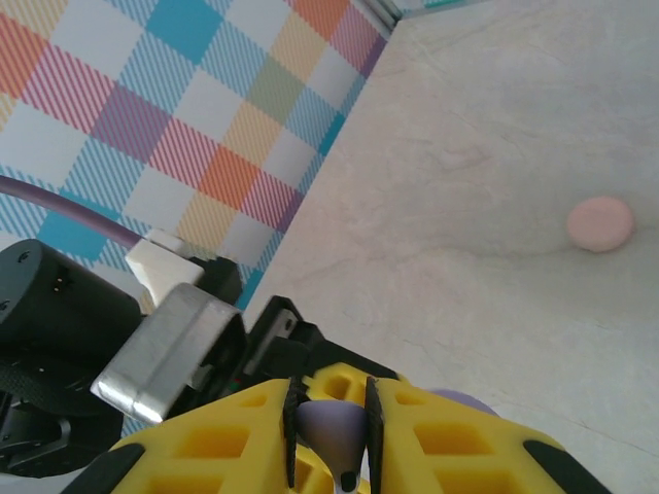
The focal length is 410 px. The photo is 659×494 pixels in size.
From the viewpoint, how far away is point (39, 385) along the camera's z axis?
17.9cm

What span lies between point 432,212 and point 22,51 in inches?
22.21

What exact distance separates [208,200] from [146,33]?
0.264m

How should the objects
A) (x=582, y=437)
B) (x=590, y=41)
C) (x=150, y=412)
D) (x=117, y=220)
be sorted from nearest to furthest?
(x=150, y=412)
(x=582, y=437)
(x=590, y=41)
(x=117, y=220)

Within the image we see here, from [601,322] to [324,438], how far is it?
336 millimetres

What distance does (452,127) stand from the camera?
0.535 m

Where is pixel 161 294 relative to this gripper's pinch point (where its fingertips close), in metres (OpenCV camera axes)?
(-0.060, -0.018, 0.052)

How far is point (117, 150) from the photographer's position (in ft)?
1.984

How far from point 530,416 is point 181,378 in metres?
0.333

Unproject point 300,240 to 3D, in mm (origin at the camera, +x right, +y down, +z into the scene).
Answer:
(-42, -14, 691)

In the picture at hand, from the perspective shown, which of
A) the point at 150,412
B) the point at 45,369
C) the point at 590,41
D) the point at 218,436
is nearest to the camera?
the point at 218,436

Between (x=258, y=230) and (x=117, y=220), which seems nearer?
(x=117, y=220)

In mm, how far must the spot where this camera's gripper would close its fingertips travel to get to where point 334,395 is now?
79

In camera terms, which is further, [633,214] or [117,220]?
[117,220]

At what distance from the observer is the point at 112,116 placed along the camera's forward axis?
588 millimetres

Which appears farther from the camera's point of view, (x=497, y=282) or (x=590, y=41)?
(x=590, y=41)

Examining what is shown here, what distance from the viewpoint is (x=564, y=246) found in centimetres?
37.5

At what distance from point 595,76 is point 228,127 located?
519mm

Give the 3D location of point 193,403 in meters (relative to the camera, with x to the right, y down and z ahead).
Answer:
(-0.042, 0.050, 0.130)

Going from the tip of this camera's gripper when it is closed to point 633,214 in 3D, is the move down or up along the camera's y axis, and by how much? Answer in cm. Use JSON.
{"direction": "up", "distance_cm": 6.4}

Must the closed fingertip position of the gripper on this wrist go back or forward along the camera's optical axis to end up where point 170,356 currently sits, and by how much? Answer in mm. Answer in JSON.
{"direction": "forward", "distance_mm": 24}

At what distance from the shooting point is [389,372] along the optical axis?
170 mm

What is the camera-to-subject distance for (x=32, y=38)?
0.518 m

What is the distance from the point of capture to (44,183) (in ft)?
1.860

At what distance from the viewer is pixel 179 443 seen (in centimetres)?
6.3

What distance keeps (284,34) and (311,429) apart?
0.730 m

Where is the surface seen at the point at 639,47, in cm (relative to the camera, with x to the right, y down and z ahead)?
(30.9, -19.7, 39.4)
